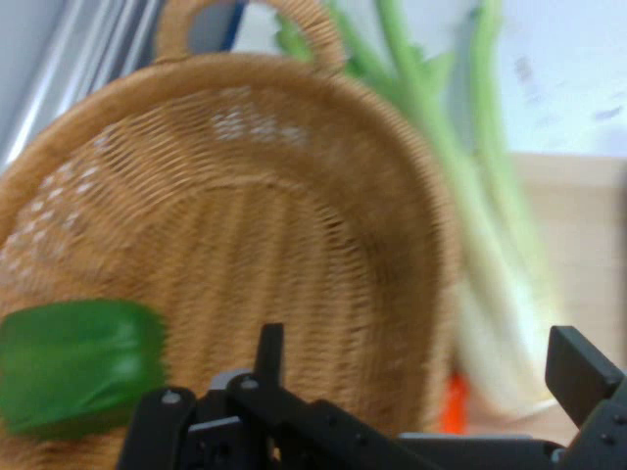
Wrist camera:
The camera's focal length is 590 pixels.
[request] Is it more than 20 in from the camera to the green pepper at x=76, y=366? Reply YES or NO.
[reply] NO.
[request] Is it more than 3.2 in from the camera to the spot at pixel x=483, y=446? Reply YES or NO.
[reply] YES.
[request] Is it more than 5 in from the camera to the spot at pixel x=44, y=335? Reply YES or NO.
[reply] YES.
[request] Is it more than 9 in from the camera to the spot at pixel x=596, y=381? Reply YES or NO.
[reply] NO.
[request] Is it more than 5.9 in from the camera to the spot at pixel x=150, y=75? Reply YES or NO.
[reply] YES.
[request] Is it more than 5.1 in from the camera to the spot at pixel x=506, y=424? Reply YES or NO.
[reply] YES.
